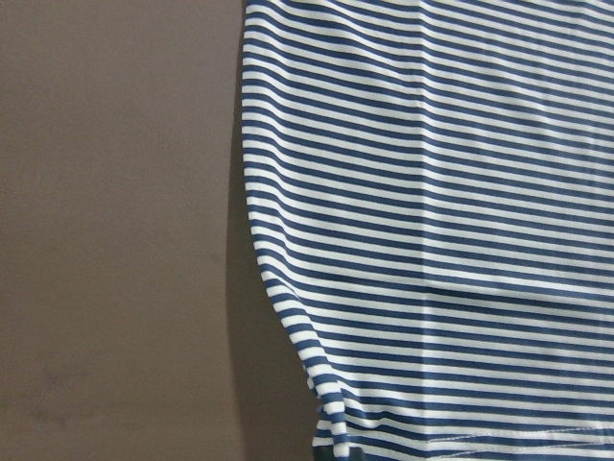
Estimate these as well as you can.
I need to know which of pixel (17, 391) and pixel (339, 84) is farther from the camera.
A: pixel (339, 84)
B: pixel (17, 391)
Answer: A
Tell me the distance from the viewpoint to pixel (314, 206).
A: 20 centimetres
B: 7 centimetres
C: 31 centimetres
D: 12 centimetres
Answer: A
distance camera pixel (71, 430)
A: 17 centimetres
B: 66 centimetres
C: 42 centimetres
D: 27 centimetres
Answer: A
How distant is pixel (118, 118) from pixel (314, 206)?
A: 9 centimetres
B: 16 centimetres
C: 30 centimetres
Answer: A
